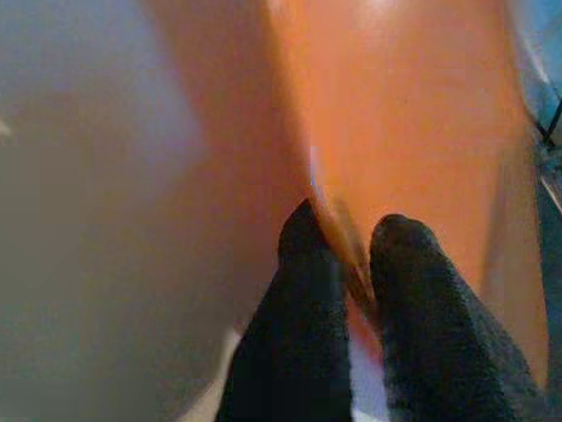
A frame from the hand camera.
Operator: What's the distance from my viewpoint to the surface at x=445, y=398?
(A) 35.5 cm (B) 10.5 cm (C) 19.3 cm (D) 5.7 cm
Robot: D
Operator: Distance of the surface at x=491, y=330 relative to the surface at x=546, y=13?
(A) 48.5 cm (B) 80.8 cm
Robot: A
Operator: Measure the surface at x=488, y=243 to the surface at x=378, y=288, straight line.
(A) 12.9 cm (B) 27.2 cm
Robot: A
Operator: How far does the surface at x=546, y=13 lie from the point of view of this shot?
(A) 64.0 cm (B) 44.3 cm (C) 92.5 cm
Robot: B
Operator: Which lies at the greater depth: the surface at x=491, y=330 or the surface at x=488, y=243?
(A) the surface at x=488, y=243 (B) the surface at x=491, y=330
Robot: A
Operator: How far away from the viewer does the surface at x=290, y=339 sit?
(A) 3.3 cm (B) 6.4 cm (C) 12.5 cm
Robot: B
